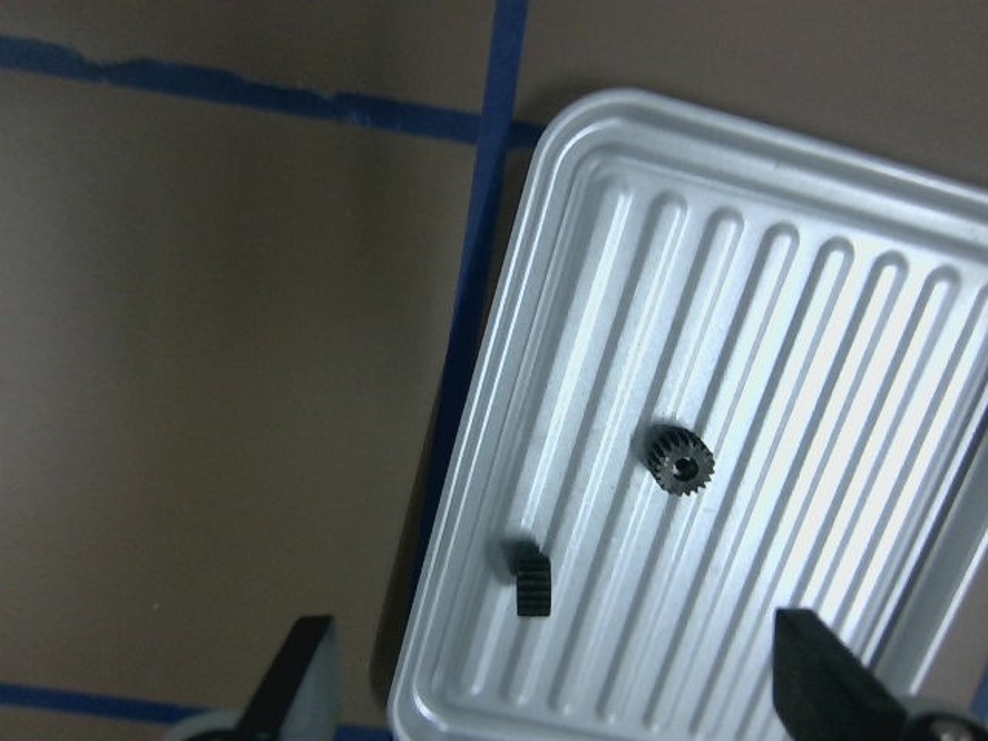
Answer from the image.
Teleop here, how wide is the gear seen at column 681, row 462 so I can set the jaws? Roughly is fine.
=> I'd put it at 2 cm.
